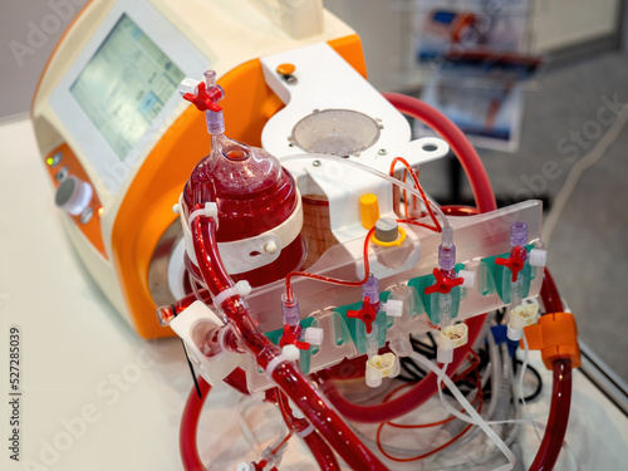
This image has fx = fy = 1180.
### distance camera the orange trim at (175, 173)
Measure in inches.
41.6

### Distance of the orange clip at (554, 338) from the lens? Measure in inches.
38.2

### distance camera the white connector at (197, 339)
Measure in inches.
35.0

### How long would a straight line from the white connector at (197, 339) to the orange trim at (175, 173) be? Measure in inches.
8.6

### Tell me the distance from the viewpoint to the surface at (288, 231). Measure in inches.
36.4

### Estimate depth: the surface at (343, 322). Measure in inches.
35.6

